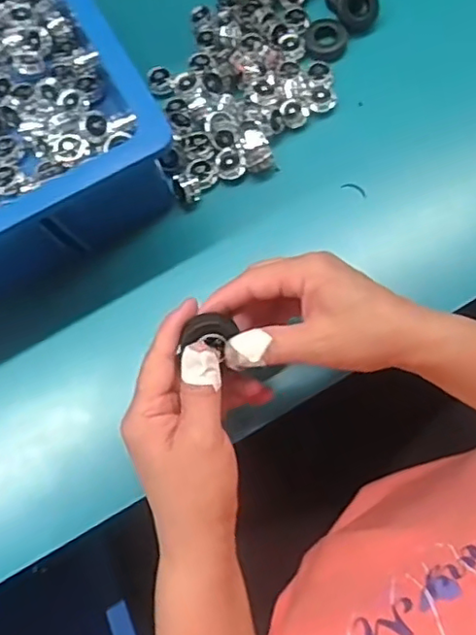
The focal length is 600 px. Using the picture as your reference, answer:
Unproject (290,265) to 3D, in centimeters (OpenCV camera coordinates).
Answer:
(3.3, -3.3, 36.8)

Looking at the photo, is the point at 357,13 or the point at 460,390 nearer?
the point at 460,390

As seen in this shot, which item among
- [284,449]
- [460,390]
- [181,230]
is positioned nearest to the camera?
[460,390]

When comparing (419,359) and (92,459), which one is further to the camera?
(92,459)

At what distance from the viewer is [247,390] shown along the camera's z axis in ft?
1.314

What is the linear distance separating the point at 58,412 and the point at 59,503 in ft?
0.207

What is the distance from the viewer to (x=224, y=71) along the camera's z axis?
20.12 inches

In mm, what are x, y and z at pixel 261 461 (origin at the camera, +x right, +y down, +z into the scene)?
(24, 129, 561)

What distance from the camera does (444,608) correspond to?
0.271m

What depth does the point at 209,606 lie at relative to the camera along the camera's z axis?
1.164 feet

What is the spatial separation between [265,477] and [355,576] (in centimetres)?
21.2

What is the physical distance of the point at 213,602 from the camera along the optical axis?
35.6cm

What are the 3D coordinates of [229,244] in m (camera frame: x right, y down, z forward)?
(-0.006, -0.064, 0.511)

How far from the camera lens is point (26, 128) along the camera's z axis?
0.504m

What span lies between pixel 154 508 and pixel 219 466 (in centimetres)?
4.6

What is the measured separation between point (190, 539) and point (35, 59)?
43.0cm

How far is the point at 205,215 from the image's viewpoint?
499mm

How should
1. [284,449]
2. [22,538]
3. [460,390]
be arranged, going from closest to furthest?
[460,390] < [22,538] < [284,449]

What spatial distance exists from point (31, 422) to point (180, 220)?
0.620 ft

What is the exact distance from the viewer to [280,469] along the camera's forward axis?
0.565 m

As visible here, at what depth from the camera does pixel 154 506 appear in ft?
1.199

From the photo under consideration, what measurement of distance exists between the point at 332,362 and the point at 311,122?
0.800ft

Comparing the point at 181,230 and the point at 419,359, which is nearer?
the point at 419,359
